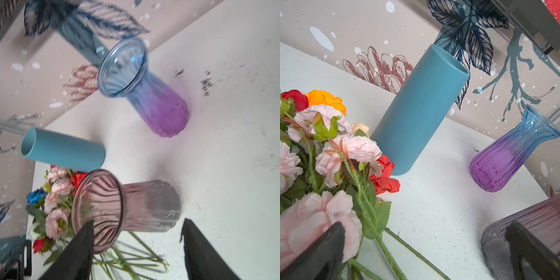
The Euclidean distance from the gripper fingertips to the pink bloom at 308,225 is 9.8 cm.
